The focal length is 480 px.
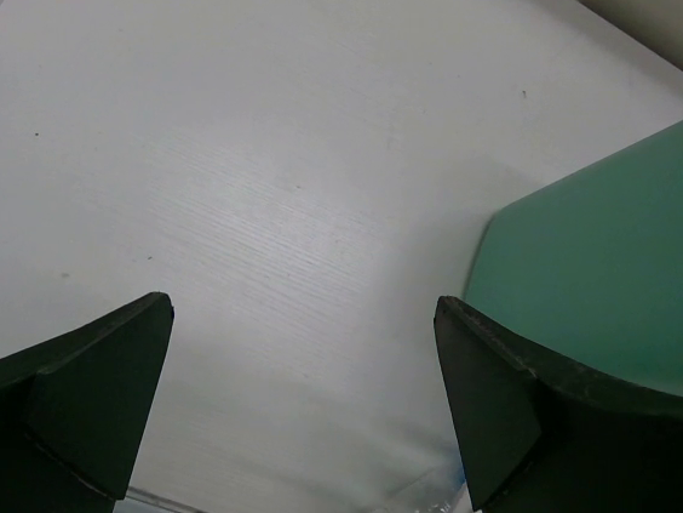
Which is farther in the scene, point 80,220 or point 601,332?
point 80,220

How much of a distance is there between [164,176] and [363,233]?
195mm

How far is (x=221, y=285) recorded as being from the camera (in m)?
0.421

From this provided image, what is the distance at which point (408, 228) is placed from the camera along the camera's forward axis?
0.490m

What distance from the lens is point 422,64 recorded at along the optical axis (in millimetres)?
524

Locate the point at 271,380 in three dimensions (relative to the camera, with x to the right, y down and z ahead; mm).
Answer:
(-62, 110, 423)

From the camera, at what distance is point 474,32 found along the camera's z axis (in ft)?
1.818

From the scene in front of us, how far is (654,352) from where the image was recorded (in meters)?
0.278

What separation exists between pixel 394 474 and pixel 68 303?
32.6cm

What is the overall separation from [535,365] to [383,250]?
387mm

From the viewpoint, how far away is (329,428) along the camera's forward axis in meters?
0.434

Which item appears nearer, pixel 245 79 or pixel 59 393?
pixel 59 393

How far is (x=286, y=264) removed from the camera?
17.44 inches

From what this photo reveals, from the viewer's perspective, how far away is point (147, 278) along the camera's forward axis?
1.315 ft

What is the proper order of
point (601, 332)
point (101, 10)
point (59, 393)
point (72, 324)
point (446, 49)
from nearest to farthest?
point (59, 393), point (601, 332), point (72, 324), point (101, 10), point (446, 49)

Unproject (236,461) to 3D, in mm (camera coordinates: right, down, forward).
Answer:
(-90, 175, 404)

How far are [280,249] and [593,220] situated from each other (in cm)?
25.9

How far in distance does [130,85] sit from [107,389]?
389mm

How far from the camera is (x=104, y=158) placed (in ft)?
1.320

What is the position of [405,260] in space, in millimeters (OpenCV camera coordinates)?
(63, 4, 483)

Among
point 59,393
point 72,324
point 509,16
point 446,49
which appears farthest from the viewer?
point 509,16

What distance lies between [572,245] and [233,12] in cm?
37.7

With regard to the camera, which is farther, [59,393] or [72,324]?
[72,324]
